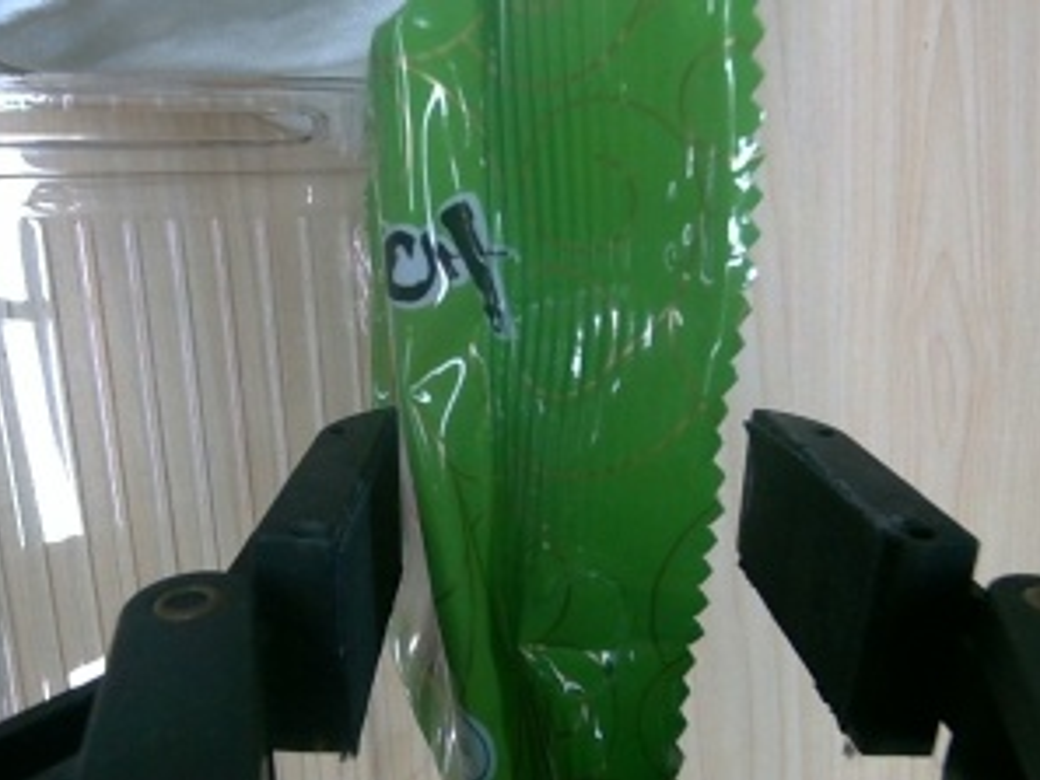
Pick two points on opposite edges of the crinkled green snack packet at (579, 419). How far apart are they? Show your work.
Real span ≈ 3.0 cm
Opposite edges: (404, 419), (719, 419)
Span in the image = 719 - 404 = 315 px
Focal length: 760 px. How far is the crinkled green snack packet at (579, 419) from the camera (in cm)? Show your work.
Depth = focal length × real span / span in the image = 760 × 3.0 / 315 = 7.2 cm
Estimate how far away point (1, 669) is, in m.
0.193
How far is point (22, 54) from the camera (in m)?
0.095
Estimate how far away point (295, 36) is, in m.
0.112
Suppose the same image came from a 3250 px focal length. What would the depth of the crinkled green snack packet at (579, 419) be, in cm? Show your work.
Depth = focal length × real span / span in the image = 3250 × 3.0 / 315 = 31.0 cm
